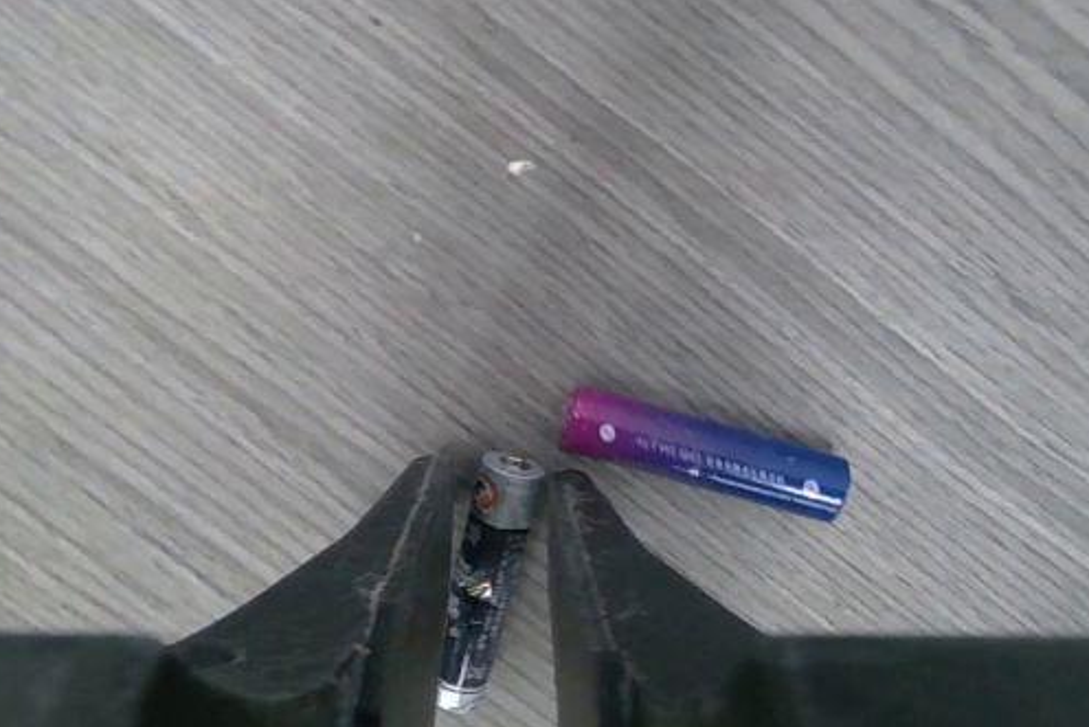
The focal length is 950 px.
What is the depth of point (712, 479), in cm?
14.1
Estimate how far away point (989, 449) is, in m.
0.145
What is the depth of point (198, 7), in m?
0.139
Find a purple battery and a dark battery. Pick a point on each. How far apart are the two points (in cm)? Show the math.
Purple battery: pixel (703, 455), depth ≈ 14.0 cm
Dark battery: pixel (479, 609), depth ≈ 14.9 cm
Difference across the image ≈ 4.2 cm
Depth difference = 14.9 − 14.0 = 0.9 cm
Straight-line distance = √(difference across the image² + depth difference²) = √(4.2² + 0.9²) = 4.3 cm
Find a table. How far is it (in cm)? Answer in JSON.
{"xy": [128, 181], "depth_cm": 14.6}
